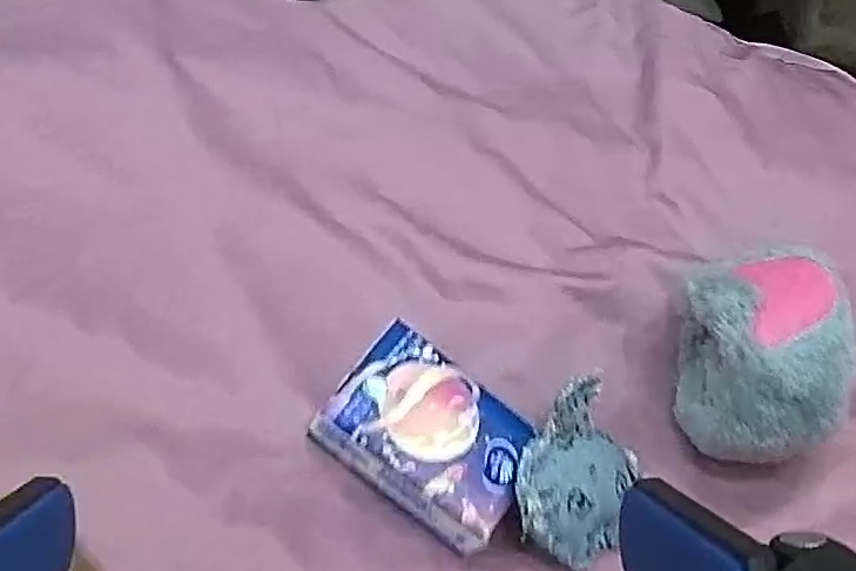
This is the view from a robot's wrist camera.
**Question:** I need the width of the blue tissue pack. I need it in inches. Answer in JSON.
**Answer:** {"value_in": 2.8}

**Question:** How far away does the blue tissue pack sit from the point where this was shot, in inches? Answer in JSON.
**Answer:** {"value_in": 11.6}

**Question:** Depth of the pink bedspread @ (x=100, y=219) from the viewer, in inches? Answer in JSON.
**Answer:** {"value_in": 13.5}

